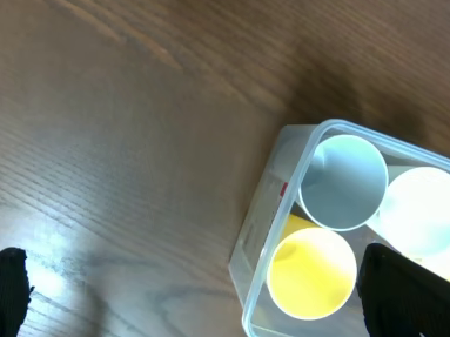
1. distance gripper fingertips→the white cup located at (420,218) (cm)? Format: JSON
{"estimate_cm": 30.1}
